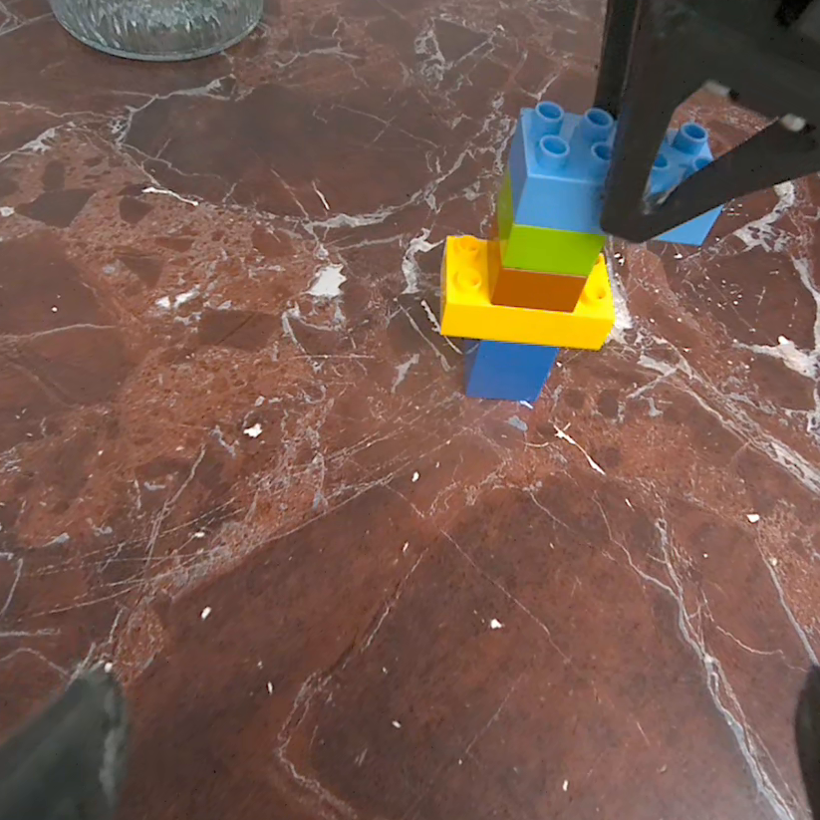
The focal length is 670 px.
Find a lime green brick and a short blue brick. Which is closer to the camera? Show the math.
Lime green brick: pixel (546, 250), depth ~ 22.9 cm
Short blue brick: pixel (506, 367), depth ~ 27.6 cm
Compare the depths: 22.9 < 27.6
Closer: lime green brick
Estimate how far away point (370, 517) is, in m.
0.251
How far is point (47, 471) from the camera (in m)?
0.241
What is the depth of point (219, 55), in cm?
39.9
